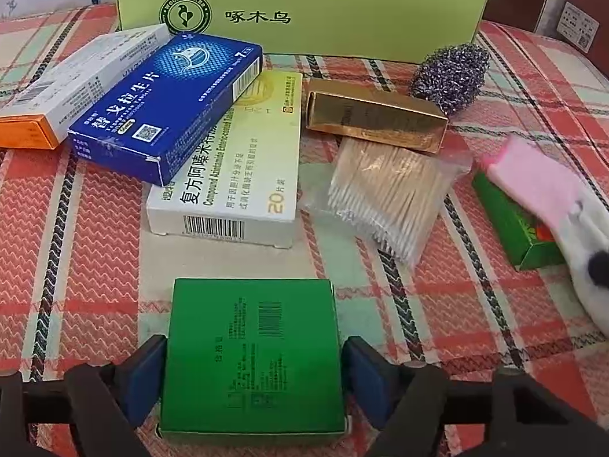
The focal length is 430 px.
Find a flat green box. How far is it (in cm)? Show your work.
Position in the image: (252, 352)
Edges: (166, 357), (340, 358)
Size in the image = sqrt((340 - 166)^2 + (358 - 357)^2) = 174 px
Physical size: about 5.6 cm
Depth = focal length * physical size / size in the image = 430 * 5.6 / 174 = 13.8 cm
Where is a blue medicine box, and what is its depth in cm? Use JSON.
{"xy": [170, 103], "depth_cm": 19.7}
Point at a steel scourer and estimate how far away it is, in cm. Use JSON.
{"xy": [450, 77], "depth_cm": 25.3}
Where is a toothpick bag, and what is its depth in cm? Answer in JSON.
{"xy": [389, 190], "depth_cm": 20.7}
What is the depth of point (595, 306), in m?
0.17
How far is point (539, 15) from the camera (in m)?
0.42
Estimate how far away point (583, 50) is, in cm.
40.9
